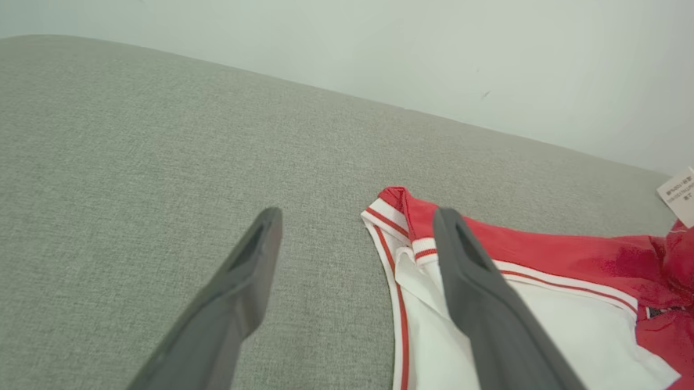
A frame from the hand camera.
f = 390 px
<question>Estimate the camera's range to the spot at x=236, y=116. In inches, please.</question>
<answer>About 13.0 in</answer>
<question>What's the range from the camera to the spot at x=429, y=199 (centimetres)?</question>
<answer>About 30.2 cm</answer>
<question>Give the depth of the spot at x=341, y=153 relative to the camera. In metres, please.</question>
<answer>About 0.322 m</answer>
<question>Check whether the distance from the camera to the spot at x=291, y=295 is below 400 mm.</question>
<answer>Yes</answer>
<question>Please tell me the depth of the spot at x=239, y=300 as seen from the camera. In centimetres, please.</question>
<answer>About 7.8 cm</answer>
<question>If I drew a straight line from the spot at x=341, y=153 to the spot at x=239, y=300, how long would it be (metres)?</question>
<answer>About 0.251 m</answer>
